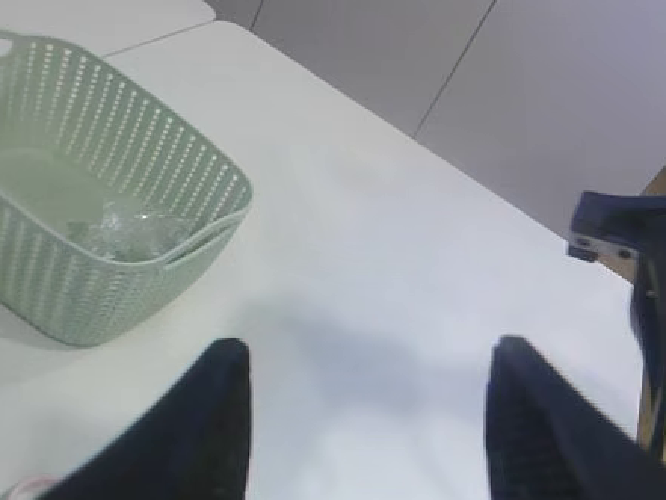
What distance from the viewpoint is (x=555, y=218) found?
1430 mm

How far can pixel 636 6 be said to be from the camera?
1.179 metres

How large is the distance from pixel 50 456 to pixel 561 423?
14.95 inches

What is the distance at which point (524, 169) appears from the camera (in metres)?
1.401

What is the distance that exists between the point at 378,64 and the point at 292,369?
0.985 metres

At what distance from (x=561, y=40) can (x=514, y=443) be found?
1266 millimetres

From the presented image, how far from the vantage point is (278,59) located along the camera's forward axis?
866 mm

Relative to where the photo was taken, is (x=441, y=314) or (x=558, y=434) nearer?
(x=558, y=434)

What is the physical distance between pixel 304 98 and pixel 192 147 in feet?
1.035

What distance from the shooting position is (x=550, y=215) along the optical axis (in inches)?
56.37

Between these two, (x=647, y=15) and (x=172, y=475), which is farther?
(x=647, y=15)

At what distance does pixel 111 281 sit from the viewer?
16.30 inches

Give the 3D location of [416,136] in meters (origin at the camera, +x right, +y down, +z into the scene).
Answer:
(0.164, -0.224, 1.450)

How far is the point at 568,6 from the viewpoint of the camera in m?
1.220

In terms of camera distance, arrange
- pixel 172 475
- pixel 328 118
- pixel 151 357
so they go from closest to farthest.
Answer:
pixel 172 475 → pixel 151 357 → pixel 328 118

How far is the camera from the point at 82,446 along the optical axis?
1.398 ft

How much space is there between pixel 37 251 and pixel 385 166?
1.450 feet

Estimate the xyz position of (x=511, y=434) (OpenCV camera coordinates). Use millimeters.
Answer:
(25, 25, 105)

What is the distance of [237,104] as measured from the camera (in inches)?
29.78

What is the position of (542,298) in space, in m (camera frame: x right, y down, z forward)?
(0.207, 0.047, 0.732)

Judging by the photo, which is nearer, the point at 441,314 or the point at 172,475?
the point at 172,475

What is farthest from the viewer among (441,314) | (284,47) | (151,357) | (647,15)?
(284,47)

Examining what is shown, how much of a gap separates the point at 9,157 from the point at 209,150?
0.156 metres
